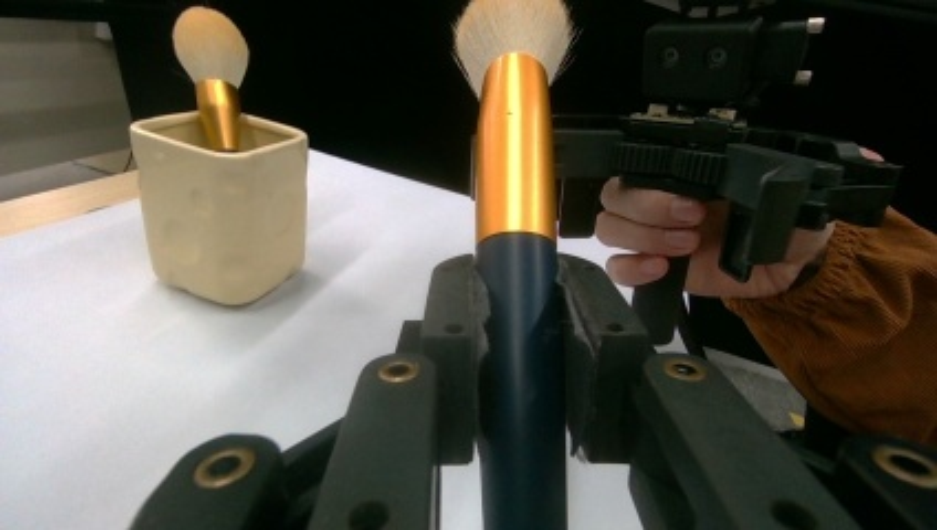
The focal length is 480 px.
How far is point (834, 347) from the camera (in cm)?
26.5
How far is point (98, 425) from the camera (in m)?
0.228
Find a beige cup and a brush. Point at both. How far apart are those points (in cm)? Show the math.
Beige cup: pixel (222, 199), depth ~ 27.7 cm
Brush: pixel (208, 45), depth ~ 30.6 cm
Offset in the image plane ~ 10.6 cm
Depth offset = 30.6 - 27.7 = 2.9 cm
Straight-line distance = sqrt(offset in the image plane**2 + depth offset**2) = sqrt(10.6**2 + 2.9**2) = 11.0 cm
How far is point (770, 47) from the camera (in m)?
0.200
